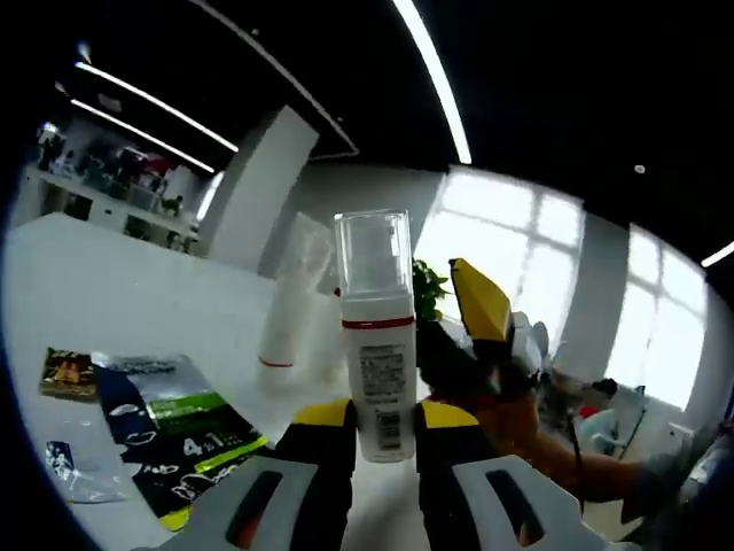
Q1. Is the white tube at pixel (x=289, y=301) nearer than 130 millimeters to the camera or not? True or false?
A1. False.

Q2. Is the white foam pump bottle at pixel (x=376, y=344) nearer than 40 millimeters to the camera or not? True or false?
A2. False.

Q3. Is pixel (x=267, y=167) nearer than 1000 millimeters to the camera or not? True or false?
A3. False.

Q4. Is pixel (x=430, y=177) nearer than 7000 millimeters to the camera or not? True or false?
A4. True.

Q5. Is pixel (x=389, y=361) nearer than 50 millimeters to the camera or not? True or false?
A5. False.

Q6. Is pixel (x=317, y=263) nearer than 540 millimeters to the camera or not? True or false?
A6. True.

